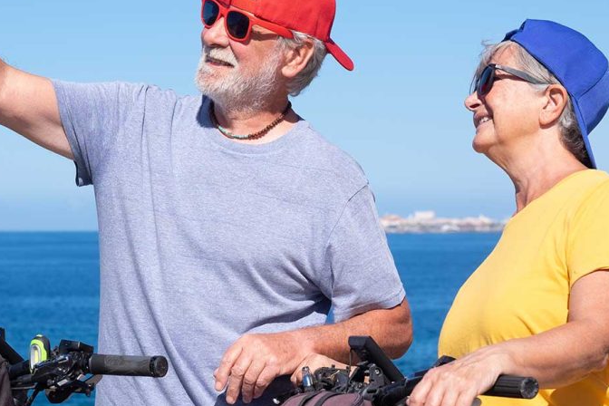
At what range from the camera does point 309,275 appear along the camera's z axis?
3.61 metres

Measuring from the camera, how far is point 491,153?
335 centimetres

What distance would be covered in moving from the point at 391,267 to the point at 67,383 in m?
1.12

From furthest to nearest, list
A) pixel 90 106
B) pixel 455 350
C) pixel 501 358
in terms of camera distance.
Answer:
1. pixel 90 106
2. pixel 455 350
3. pixel 501 358

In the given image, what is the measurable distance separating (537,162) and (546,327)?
0.56 meters

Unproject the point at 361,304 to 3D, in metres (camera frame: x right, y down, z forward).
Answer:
(0.18, 0.33, 3.62)

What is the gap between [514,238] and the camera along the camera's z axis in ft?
10.5

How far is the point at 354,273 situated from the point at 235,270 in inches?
15.2

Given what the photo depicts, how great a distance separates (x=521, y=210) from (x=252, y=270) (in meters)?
0.87

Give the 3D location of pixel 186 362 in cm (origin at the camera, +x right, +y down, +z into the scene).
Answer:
(-38, 51, 354)

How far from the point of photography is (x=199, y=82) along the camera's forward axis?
3.73m

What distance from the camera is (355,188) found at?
144 inches

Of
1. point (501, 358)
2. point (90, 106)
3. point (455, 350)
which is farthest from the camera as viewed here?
point (90, 106)

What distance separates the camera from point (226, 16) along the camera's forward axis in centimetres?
372

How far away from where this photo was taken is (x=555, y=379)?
271 centimetres

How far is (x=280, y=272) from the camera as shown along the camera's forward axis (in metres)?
3.58

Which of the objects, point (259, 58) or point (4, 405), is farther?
point (259, 58)

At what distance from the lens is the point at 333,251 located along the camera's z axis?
3.58 meters

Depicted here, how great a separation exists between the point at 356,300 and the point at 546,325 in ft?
2.66

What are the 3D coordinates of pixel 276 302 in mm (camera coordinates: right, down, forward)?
(-90, 321, 3596)

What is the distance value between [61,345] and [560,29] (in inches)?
68.1

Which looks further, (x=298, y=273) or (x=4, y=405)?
(x=298, y=273)
